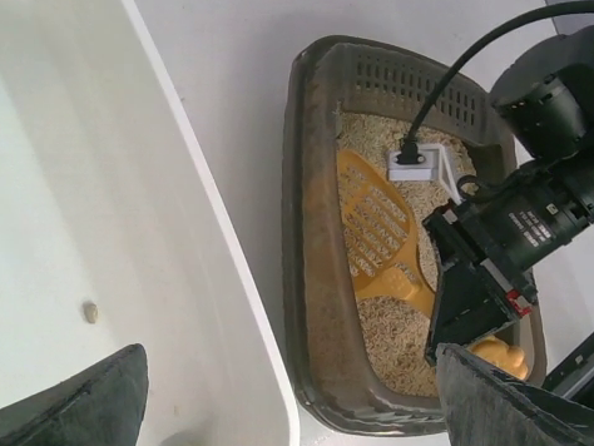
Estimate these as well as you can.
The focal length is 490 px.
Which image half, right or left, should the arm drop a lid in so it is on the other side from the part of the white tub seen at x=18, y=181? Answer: Right.
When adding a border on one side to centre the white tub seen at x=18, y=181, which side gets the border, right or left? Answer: Left.
